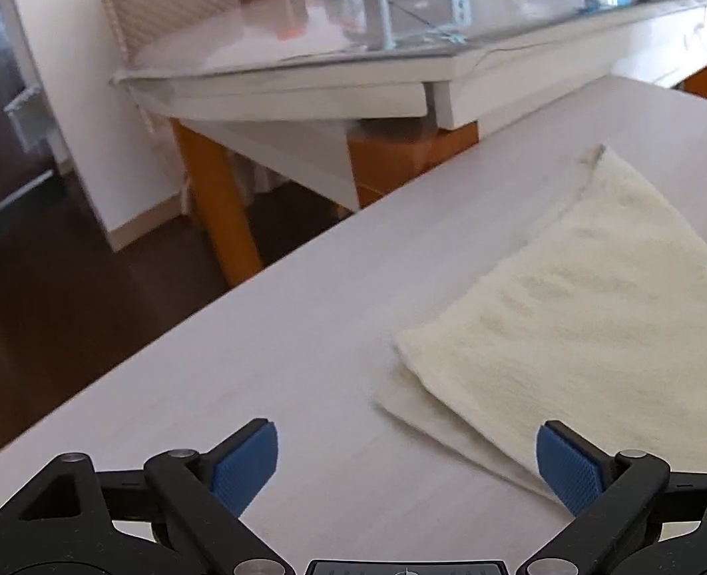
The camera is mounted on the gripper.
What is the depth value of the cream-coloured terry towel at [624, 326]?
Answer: The estimated depth of the cream-coloured terry towel at [624, 326] from the camera is 22.1 centimetres.
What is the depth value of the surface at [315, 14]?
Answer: The estimated depth of the surface at [315, 14] from the camera is 56.7 centimetres.
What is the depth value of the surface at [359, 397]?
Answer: The estimated depth of the surface at [359, 397] from the camera is 22.5 centimetres.
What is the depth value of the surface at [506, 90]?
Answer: The estimated depth of the surface at [506, 90] from the camera is 37.8 centimetres.
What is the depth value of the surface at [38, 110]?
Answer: The estimated depth of the surface at [38, 110] from the camera is 203.2 centimetres.
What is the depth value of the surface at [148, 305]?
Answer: The estimated depth of the surface at [148, 305] from the camera is 146.5 centimetres.
